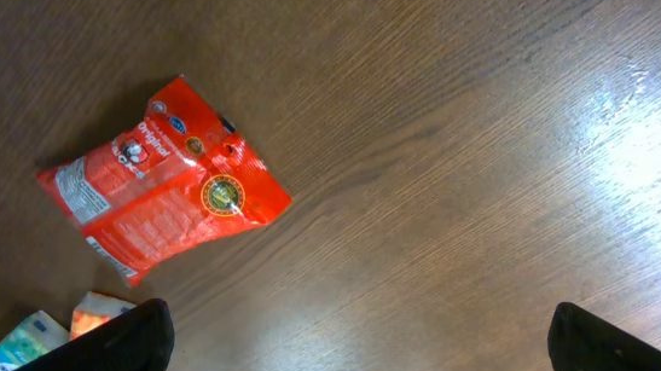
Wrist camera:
Tell me whether the packet near (100, 307) is left or right of the end effector. Reply in plain English.
Aligning the TCP with the packet near (100, 307) requires a shift to the left.

Please find the distance between the red snack bag near (173, 187) and the gripper's fingertips. Reply in plain English.
Straight-line range from the fingertips to the red snack bag near (173, 187): 20.3 cm.

Forward distance along the gripper's axis, fingertips to the packet near (100, 307)? Reply in plain English.
The approach depth from the fingertips to the packet near (100, 307) is about 18.5 cm.

